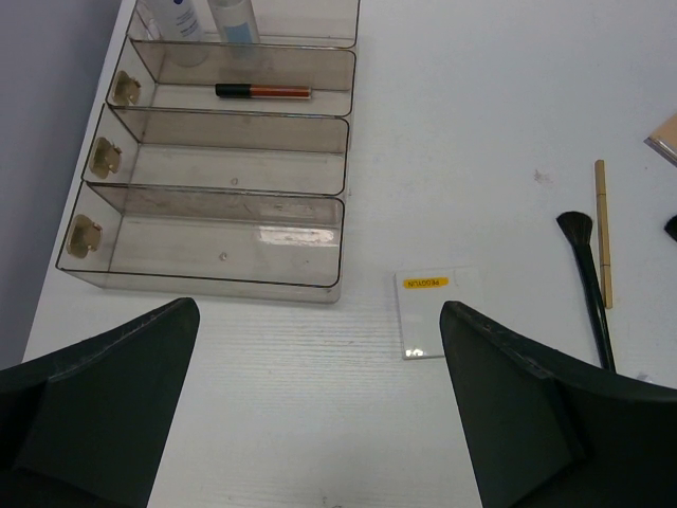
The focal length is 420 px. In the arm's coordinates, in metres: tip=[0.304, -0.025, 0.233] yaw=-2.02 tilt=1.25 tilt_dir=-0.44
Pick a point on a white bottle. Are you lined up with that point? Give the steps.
White bottle: pixel (243, 26)
Where the gripper would land if lowered straight down: (331, 373)
Gap right in the image ≈ -0.088 m
Gap up in the image ≈ 0.324 m
Image right, in the arm's axes = (cos(yaw), sin(yaw)) = (cos(-2.02), sin(-2.02)) = (-0.434, -0.901)
Image up, in the arm's axes = (-sin(yaw), cos(yaw)) = (0.901, -0.434)
Move = gap right × image right + gap up × image up = -0.088 × (-0.434, -0.901) + 0.324 × (0.901, -0.434) = (0.330, -0.061) m
Target = tip + move = (0.304, -0.025) + (0.330, -0.061) = (0.634, -0.086) m
Distance to move = √(0.330² + (-0.061)²) = 0.336 m
Lined up (within 0.02 m)? 0.336 ≥ 0.02, so no
